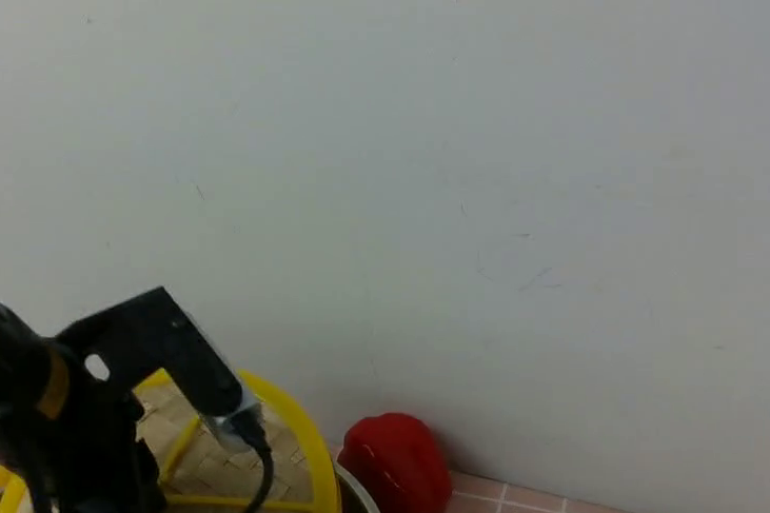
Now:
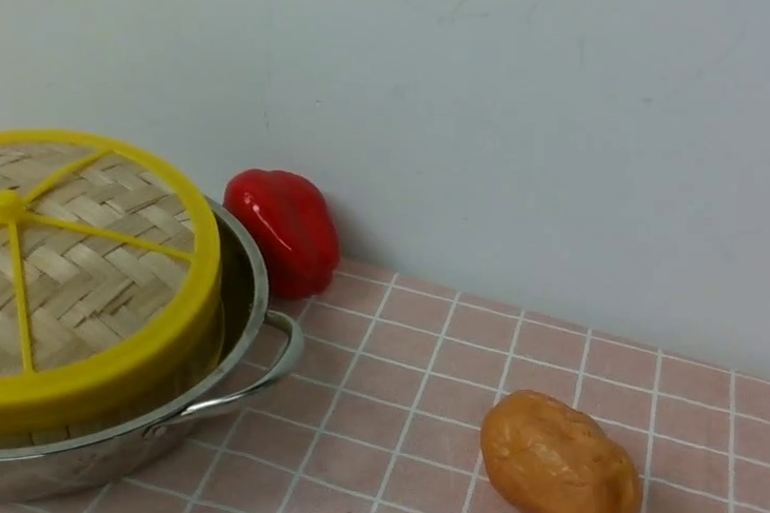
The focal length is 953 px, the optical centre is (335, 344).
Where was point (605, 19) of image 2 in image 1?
[666, 291]
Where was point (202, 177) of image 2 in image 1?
[314, 408]
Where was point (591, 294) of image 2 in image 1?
[688, 498]
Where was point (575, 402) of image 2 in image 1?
out of view
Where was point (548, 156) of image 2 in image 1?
[630, 392]
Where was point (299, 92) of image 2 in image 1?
[398, 347]
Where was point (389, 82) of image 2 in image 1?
[477, 339]
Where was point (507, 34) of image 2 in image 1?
[578, 303]
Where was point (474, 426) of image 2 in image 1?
out of view
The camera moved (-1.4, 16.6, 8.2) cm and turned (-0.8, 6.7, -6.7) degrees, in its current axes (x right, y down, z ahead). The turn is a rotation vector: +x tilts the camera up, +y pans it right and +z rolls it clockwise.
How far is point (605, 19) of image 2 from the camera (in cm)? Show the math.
Same point in image 1: (666, 291)
Lens distortion: small
Corrected for the turn = (666, 291) rotated by (0.8, -6.7, 6.7) degrees = (550, 311)
Shift in y = 311 − 19 = 292 px
Pixels from centre = 311 − 344 = -33 px
Depth = (focal length × move down − pixels from centre × move ahead) / shift = (953 × 16.6 − (-33) × 8.2) / 292 = (15819.8 − (-270.6)) / 292 = 16090.4 / 292 = 55.1 cm
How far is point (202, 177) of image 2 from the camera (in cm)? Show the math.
Same point in image 1: (314, 408)
Lens distortion: small
Corrected for the turn = (314, 408) rotated by (0.8, -6.7, 6.7) degrees = (195, 386)
Shift in y = 386 − 177 = 209 px
Pixels from centre = 386 − 344 = 42 px
Depth = (focal length × move down − pixels from centre × move ahead) / shift = (953 × 16.6 − 42 × 8.2) / 209 = (15819.8 − 344.4) / 209 = 15475.4 / 209 = 74.0 cm
